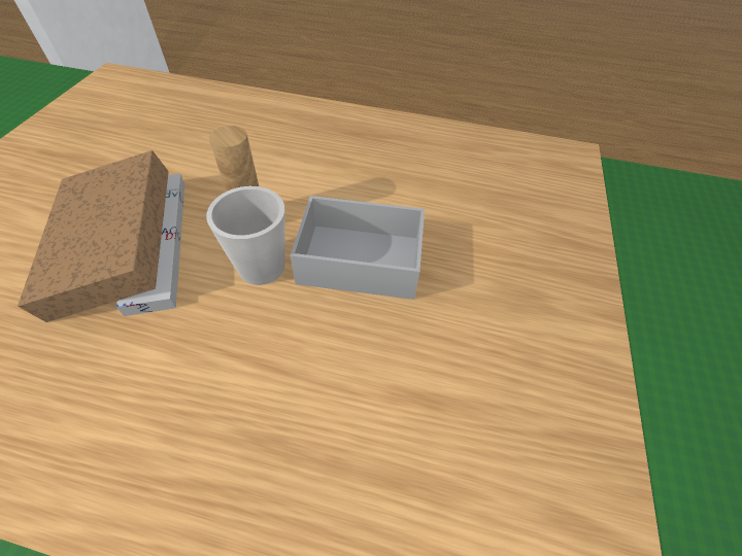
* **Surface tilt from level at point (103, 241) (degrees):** 13°
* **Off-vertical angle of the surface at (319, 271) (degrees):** 0°
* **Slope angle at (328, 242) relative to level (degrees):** 0°
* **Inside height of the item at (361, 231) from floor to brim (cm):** 3 centimeters
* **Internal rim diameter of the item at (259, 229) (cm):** 4 centimeters
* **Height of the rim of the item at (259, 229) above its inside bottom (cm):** 5 centimeters
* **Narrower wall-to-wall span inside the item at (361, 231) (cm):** 5 centimeters
